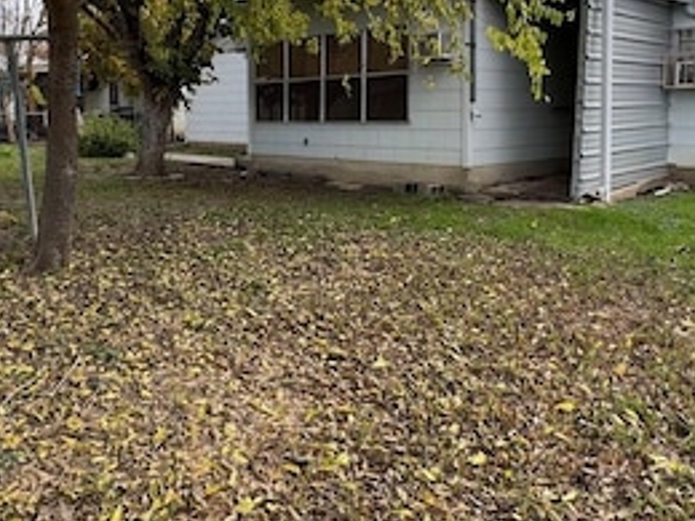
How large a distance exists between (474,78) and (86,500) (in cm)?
772

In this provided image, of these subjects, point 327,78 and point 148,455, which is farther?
point 327,78

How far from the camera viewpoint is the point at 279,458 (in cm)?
310

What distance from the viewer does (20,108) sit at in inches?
262

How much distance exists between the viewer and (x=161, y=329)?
4.42 metres

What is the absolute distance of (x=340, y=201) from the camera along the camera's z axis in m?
9.28

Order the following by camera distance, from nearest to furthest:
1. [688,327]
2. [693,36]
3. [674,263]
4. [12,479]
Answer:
1. [12,479]
2. [688,327]
3. [674,263]
4. [693,36]

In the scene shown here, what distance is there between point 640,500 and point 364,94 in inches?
314

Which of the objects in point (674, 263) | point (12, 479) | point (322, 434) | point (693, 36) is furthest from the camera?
point (693, 36)

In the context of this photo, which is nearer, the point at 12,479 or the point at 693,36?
the point at 12,479

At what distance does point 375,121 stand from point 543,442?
7408mm

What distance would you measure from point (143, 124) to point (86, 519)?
9467 mm

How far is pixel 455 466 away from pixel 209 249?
3.71 meters

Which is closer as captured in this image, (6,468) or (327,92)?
(6,468)

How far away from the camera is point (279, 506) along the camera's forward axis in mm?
2786

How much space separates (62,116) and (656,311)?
4092 millimetres

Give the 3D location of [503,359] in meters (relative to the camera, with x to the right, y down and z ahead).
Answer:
(0.76, 0.47, 4.22)

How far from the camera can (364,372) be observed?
3.99 meters

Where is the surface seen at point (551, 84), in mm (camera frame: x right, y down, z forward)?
(2802, -2512, 11401)

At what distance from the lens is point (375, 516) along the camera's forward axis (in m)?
2.76

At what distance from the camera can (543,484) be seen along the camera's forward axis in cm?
304

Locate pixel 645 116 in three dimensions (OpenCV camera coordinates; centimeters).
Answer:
(371, -188, 1051)

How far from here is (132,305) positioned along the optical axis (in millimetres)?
4803
